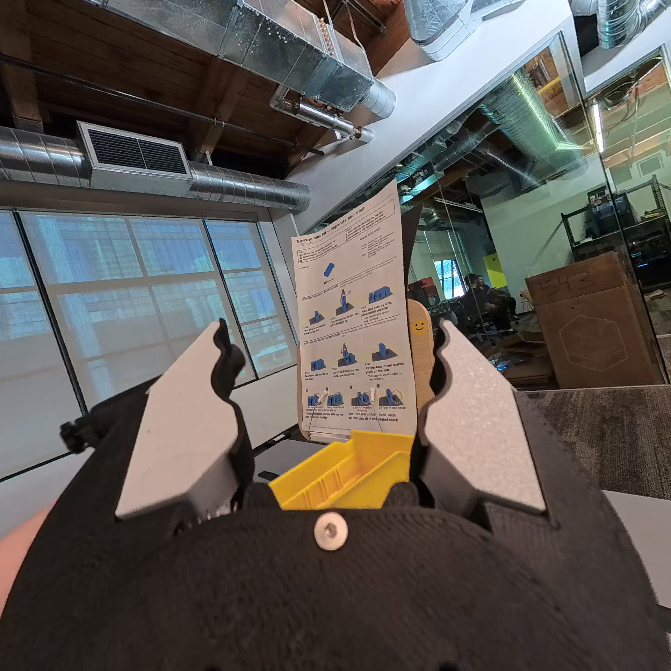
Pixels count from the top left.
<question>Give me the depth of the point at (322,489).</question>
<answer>Approximately 324 mm.</answer>
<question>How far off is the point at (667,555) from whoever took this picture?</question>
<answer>Approximately 291 mm.</answer>
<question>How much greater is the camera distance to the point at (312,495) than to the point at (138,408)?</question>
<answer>Approximately 234 mm.</answer>
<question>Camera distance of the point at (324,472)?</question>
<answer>Approximately 333 mm.</answer>
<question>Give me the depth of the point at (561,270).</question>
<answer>Approximately 2103 mm.</answer>
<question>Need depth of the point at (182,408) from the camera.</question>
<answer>Approximately 80 mm.</answer>
